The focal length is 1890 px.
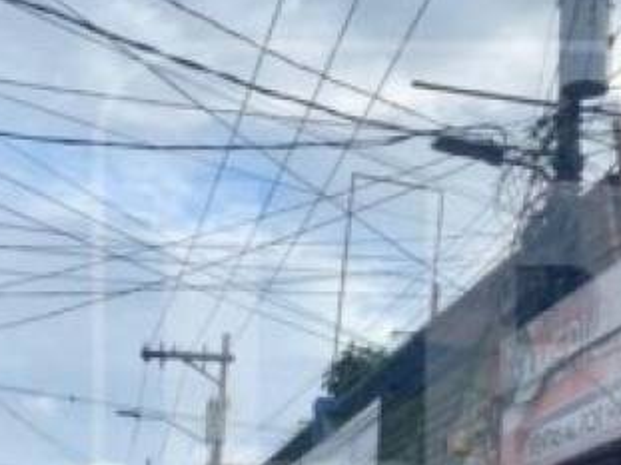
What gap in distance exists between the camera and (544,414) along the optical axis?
51.0 feet

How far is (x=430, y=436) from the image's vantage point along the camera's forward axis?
25077 millimetres

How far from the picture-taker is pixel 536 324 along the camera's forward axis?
15.6 metres

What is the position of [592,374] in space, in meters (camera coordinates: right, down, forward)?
(2.14, 1.07, 14.21)

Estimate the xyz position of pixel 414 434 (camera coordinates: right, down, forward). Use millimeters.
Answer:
(1444, 2802, 26147)

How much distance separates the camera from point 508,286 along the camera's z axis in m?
18.4

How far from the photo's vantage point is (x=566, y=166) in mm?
14516

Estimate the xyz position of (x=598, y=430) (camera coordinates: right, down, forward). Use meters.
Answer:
(2.14, 1.47, 13.96)

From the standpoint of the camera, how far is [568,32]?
14714 mm

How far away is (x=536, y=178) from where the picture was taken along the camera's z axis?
1539cm

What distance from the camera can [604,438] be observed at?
45.1ft

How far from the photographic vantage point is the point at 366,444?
89.5 ft
